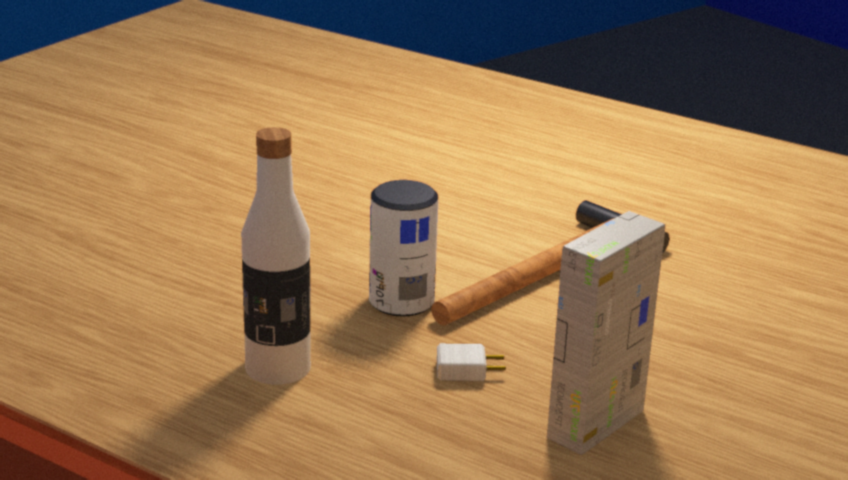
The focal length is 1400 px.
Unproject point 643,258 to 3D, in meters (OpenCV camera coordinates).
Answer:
(0.180, 0.015, 1.148)

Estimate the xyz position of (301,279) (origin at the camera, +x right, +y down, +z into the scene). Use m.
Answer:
(-0.107, 0.035, 1.227)

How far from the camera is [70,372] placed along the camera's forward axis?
1.269 meters

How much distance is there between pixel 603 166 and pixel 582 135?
0.102 m

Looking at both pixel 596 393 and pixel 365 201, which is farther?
pixel 365 201

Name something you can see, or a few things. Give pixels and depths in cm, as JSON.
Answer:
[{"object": "bottle", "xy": [276, 269], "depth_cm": 121.0}, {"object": "charger", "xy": [464, 362], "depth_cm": 126.8}]

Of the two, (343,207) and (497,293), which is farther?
(343,207)

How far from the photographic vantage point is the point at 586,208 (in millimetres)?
1565

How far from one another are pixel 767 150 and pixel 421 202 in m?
0.647

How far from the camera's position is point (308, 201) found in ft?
5.296

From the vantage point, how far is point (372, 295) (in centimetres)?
138.4

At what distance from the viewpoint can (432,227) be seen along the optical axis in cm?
134.8

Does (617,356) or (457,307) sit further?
(457,307)

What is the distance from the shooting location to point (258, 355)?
1.253 m

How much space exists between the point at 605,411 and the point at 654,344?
18.2 cm

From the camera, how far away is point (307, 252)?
122.6cm

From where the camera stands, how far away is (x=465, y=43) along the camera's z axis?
4.553 metres

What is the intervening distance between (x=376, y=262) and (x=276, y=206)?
191 mm
